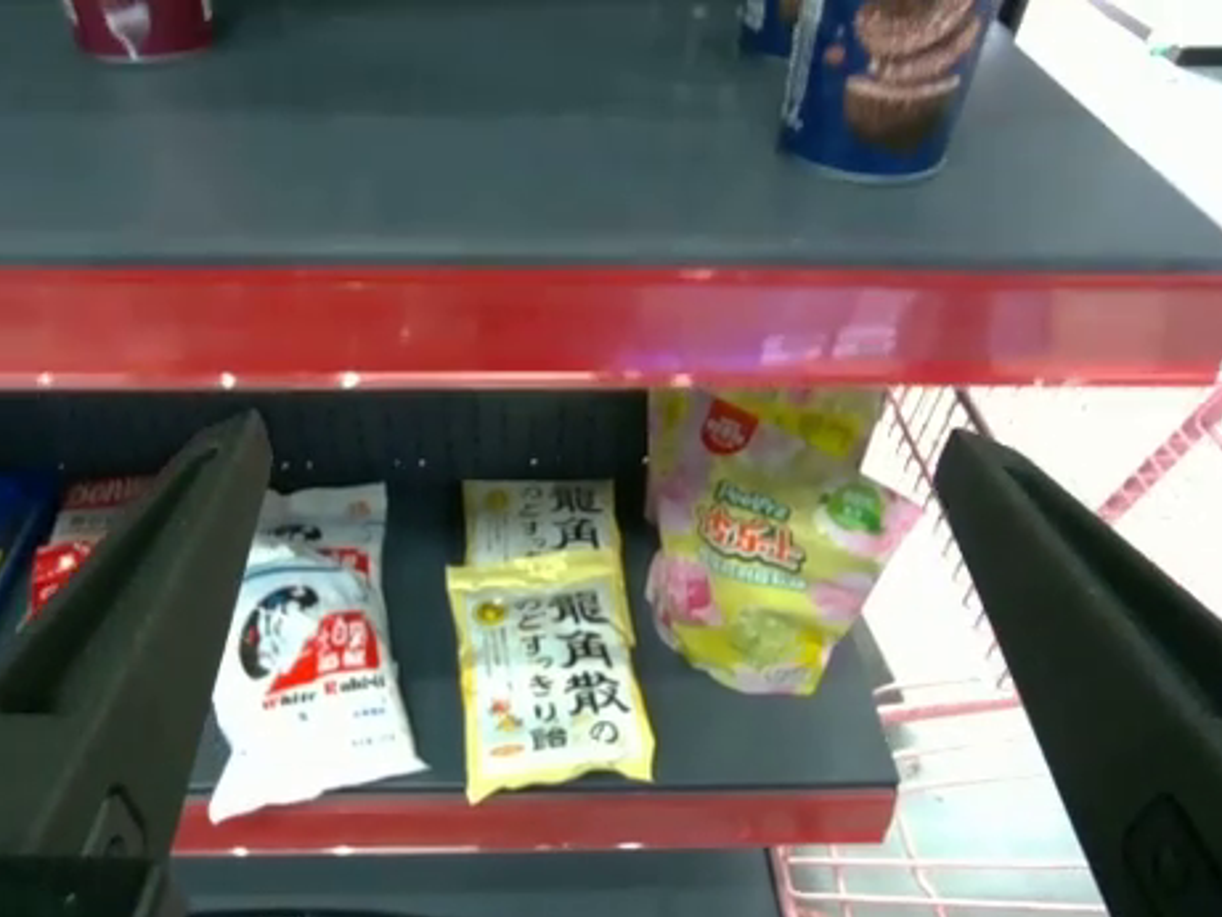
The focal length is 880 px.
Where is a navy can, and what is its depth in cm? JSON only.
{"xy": [884, 56], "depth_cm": 30.6}
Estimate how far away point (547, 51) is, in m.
0.435
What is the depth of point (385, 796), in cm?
56.9
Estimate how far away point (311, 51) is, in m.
0.430
